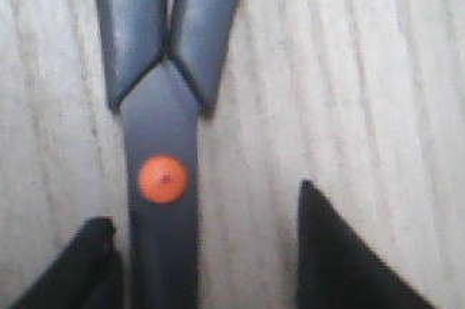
Up or down relative to the camera picture to get the arm pointing at the scissors at pixel x=163, y=33?
up
How much more must the gripper move forward for its fingers to be level with the scissors at pixel x=163, y=33? I need it in cm.
4.8 centimeters
Tell me the sideways offset of the scissors at pixel x=163, y=33 relative to the end effector. I need it in cm.
left 1.2 centimeters
